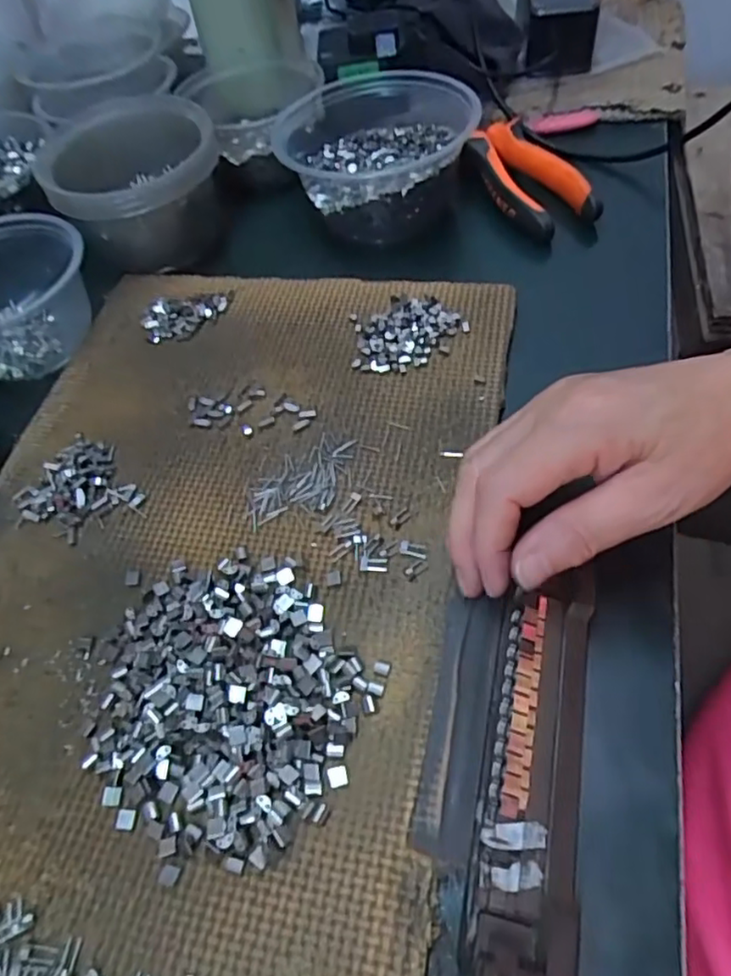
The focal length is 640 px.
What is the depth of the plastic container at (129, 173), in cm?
44.4
